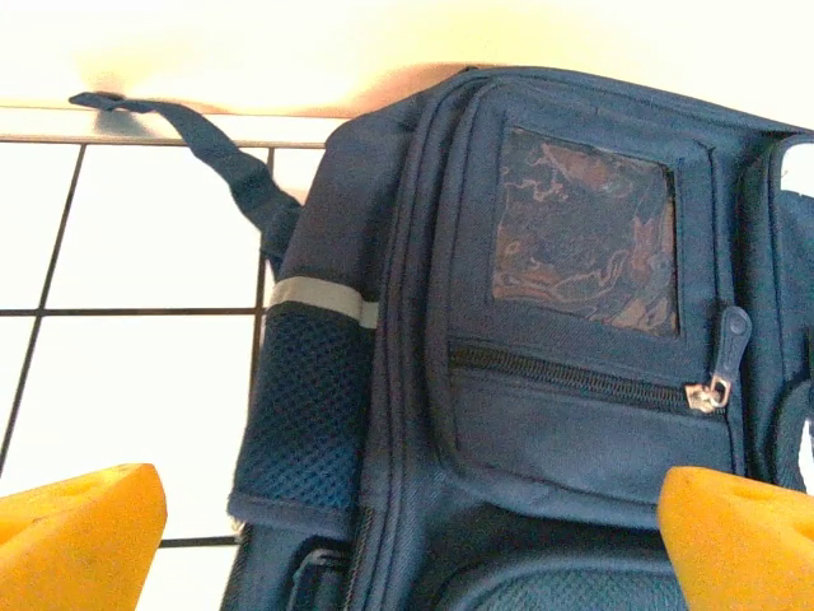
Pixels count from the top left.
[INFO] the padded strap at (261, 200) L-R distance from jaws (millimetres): 77 left
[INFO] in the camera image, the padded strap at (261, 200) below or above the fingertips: above
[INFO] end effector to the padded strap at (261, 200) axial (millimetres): 189
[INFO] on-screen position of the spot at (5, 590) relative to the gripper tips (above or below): below
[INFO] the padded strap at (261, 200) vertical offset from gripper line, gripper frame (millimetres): 7 up
